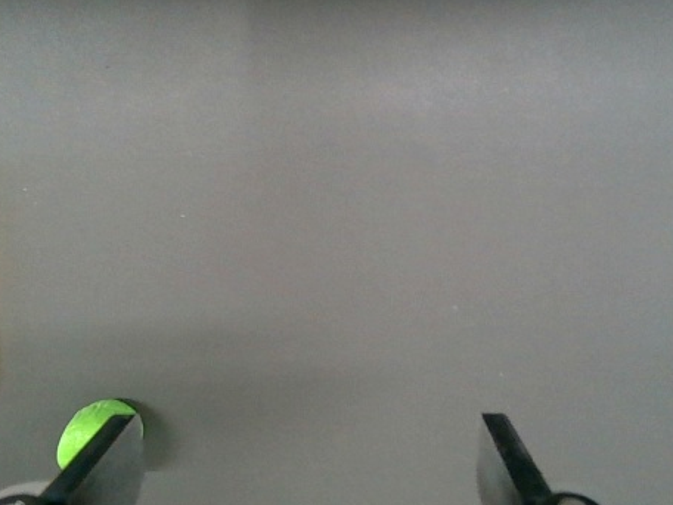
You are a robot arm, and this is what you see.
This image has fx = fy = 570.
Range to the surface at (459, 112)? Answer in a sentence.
Measured from the camera, the surface at (459, 112) is 558 millimeters away.

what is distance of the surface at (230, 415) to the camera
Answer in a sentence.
From the lens, the surface at (230, 415) is about 611 millimeters away.

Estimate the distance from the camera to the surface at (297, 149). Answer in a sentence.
In this image, the depth of the surface at (297, 149) is roughly 567 millimeters.

